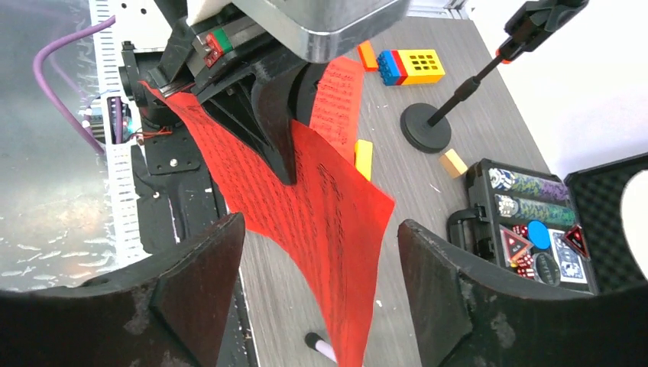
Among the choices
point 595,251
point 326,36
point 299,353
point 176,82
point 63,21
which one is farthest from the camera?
point 595,251

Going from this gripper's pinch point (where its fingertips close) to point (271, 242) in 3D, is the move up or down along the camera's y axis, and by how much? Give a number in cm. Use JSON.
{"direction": "down", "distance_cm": 6.8}

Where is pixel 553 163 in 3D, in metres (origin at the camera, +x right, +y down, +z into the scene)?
(0.520, -0.049, 0.747)

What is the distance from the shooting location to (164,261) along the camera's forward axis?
0.089 meters

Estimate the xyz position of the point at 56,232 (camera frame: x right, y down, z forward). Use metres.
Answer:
(-0.333, 0.060, 0.404)

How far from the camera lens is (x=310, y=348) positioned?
0.449 metres

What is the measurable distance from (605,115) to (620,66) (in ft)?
0.299

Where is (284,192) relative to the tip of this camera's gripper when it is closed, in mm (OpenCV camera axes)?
(-27, -11, 95)

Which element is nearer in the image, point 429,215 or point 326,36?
point 326,36

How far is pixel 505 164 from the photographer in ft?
2.018

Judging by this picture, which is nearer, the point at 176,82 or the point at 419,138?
the point at 176,82

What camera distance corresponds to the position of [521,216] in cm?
57.5

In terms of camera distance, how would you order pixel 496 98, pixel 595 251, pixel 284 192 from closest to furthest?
pixel 284 192 < pixel 595 251 < pixel 496 98

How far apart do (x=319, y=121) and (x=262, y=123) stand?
1.429ft

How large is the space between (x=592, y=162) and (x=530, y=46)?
412 mm

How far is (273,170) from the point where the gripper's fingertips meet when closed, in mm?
77

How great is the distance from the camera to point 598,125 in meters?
0.661

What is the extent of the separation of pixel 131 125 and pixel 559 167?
33.57 inches

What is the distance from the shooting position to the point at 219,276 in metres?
0.117

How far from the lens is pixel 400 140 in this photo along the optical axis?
2.080 feet

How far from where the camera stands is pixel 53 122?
0.450 meters

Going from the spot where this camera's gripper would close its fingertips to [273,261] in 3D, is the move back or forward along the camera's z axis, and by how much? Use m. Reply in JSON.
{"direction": "forward", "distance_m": 0.327}

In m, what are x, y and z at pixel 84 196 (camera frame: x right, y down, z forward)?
(-0.316, 0.016, 0.429)

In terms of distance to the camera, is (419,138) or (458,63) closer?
(419,138)

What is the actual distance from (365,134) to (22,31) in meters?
0.552

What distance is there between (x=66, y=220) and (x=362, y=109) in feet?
1.614

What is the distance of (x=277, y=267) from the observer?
475 mm
